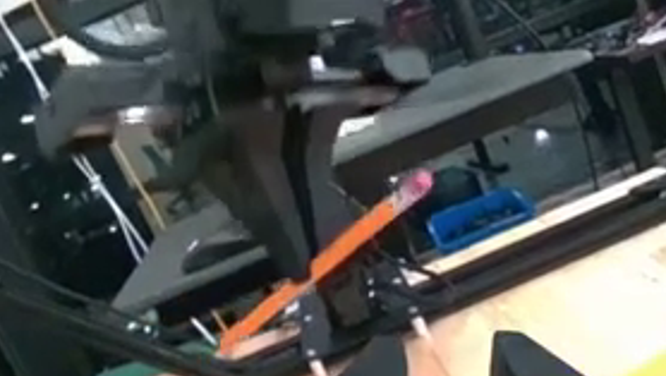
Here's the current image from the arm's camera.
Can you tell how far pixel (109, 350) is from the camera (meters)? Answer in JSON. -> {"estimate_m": 0.754}
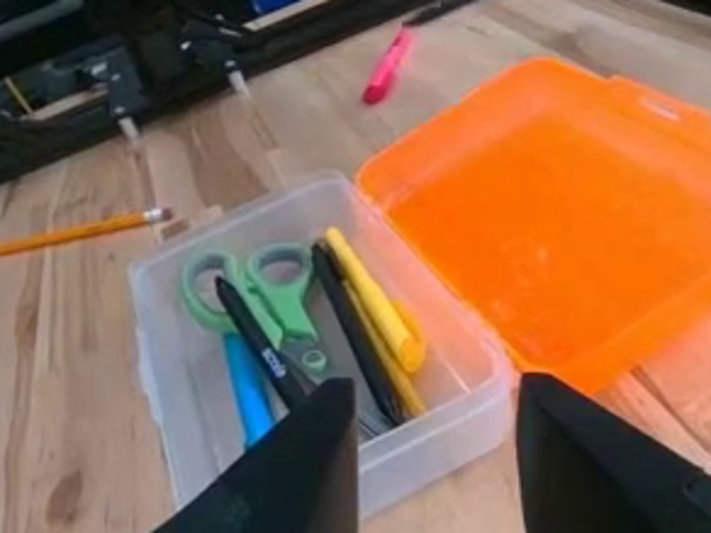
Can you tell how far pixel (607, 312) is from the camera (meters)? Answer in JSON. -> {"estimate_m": 0.336}
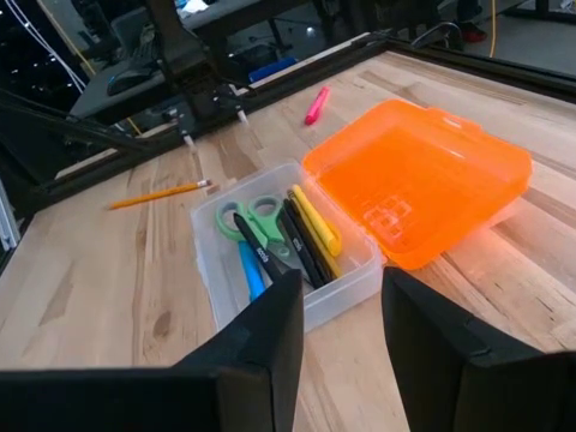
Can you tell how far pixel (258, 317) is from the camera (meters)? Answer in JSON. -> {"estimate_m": 0.074}
